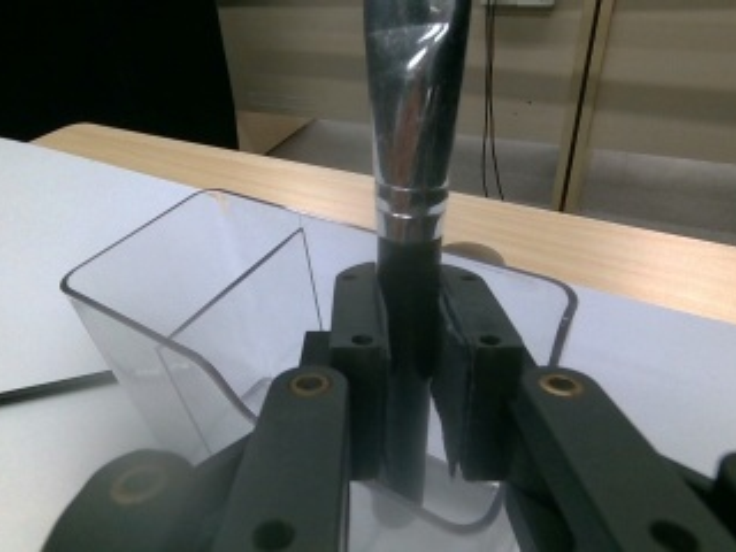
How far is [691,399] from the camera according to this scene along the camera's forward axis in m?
0.209

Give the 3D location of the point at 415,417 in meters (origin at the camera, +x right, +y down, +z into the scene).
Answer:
(0.009, 0.028, 0.098)

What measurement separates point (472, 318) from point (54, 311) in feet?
0.946

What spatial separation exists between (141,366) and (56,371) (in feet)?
0.490

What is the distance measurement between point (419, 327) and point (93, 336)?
0.108 m

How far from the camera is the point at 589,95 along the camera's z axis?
1.204 meters

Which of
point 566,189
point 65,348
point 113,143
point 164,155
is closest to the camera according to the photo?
point 65,348

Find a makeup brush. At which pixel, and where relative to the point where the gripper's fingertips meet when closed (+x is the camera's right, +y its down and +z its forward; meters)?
[408, 173], offset (-0.001, -0.022, -0.035)

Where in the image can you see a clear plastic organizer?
(221, 302)

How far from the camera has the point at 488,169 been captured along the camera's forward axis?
1.444 meters

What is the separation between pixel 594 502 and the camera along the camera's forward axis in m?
0.049

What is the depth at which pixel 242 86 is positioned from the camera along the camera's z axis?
164.3cm

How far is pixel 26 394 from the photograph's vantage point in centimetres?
23.7

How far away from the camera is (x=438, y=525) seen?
0.249 feet

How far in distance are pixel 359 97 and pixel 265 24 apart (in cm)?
35.7

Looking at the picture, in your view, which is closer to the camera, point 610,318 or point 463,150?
point 610,318

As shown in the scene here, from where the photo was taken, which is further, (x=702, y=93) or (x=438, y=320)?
(x=702, y=93)

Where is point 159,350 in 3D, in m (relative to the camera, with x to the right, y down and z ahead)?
(-0.051, 0.018, 0.122)

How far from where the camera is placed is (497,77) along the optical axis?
126.8 cm
